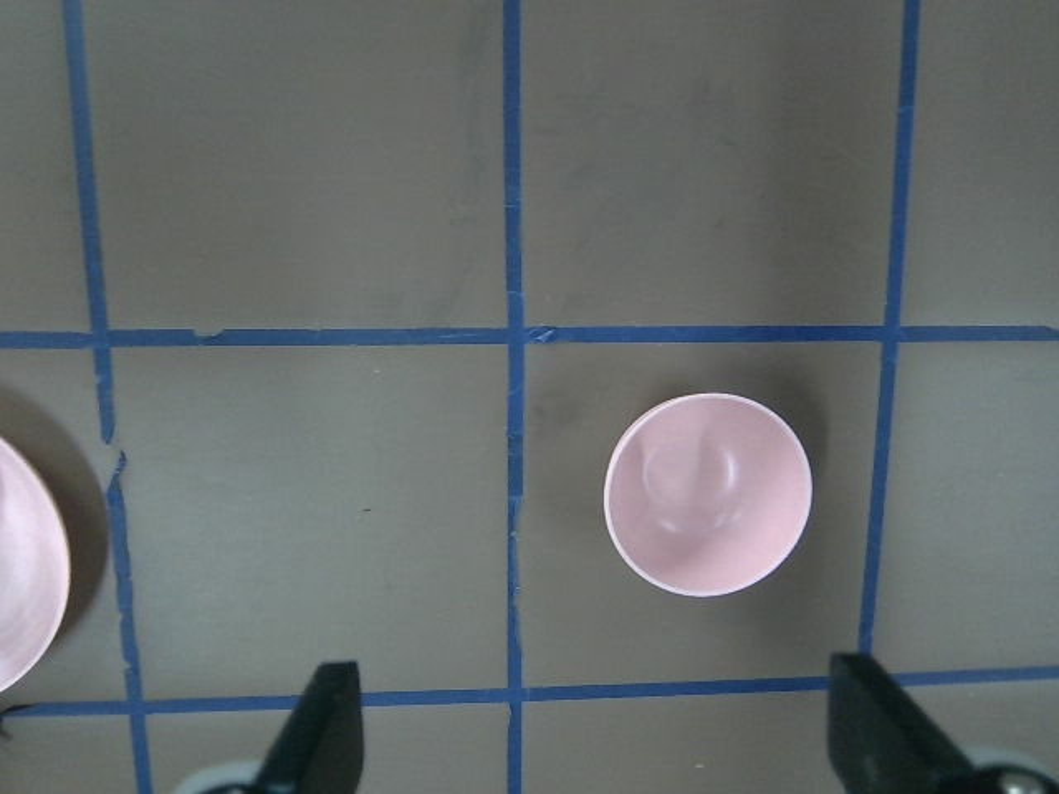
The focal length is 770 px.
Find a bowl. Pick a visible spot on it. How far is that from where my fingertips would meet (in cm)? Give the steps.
Where the fingertips would meet: pixel (590, 676), depth ≈ 16.0 cm
Bowl: pixel (707, 492), depth ≈ 48.3 cm
Forward = object depth - fingertip depth = 48.3 - 16.0 = 32.3 cm
Right of the fingertips ≈ 9.8 cm
Down from the fingertips ≈ 0.0 cm
Total distance = sqrt(forward^2 + right^2 + down^2) = sqrt(32.3^2 + 9.8^2 + 0.0^2) = 33.8 cm
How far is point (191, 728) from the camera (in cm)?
49.2
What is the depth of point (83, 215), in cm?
43.2
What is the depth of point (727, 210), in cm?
45.7
